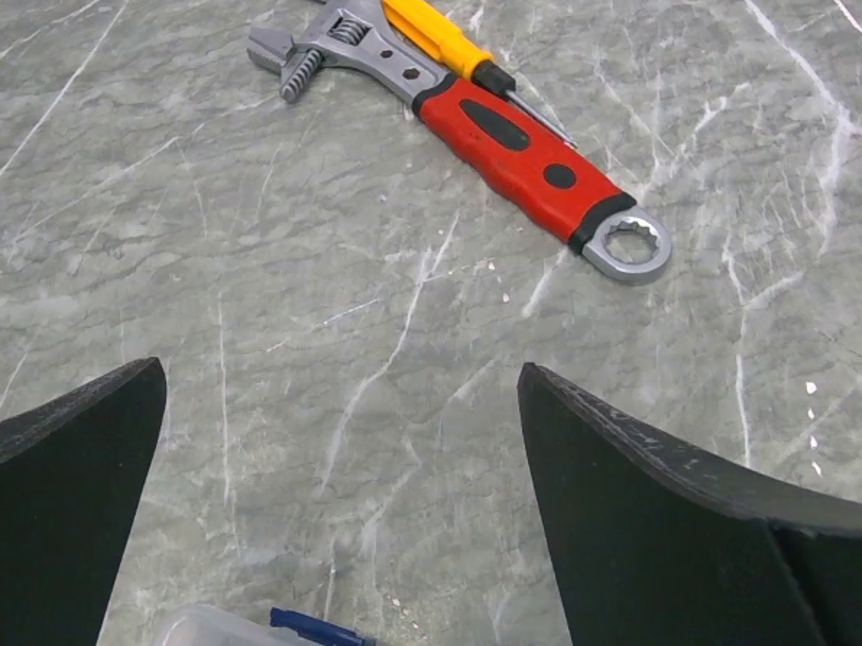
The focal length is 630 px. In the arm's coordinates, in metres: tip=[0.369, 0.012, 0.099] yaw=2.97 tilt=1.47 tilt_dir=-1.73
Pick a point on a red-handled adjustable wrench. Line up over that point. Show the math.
Red-handled adjustable wrench: at (475, 135)
Spot straight below the gripper: (376, 484)
Error right in the image ~ 0.047 m
Error up in the image ~ 0.148 m
Image right, in the arm's axes = (cos(yaw), sin(yaw)) = (cos(2.97), sin(2.97)) = (-0.985, 0.171)
Image up, in the arm's axes = (-sin(yaw), cos(yaw)) = (-0.171, -0.985)
Move = error right * image right + error up * image up = 0.047 * (-0.985, 0.171) + 0.148 * (-0.171, -0.985) = (-0.072, -0.138) m
New position = tip + move = (0.369, 0.012) + (-0.072, -0.138) = (0.297, -0.126) m
Length of the move = sqrt((-0.072)**2 + (-0.138)**2) = 0.156 m
Lined up before moving (within 0.02 m)? 0.156 >= 0.02, so no
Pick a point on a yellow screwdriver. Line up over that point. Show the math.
Yellow screwdriver: at (454, 39)
Spot straight below the gripper: (376, 484)
Error right in the image ~ 0.043 m
Error up in the image ~ 0.214 m
Image right, in the arm's axes = (cos(yaw), sin(yaw)) = (cos(2.97), sin(2.97)) = (-0.985, 0.171)
Image up, in the arm's axes = (-sin(yaw), cos(yaw)) = (-0.171, -0.985)
Move = error right * image right + error up * image up = 0.043 * (-0.985, 0.171) + 0.214 * (-0.171, -0.985) = (-0.079, -0.203) m
New position = tip + move = (0.369, 0.012) + (-0.079, -0.203) = (0.290, -0.191) m
Length of the move = sqrt((-0.079)**2 + (-0.203)**2) = 0.218 m
Lined up before moving (within 0.02 m)? 0.218 >= 0.02, so no
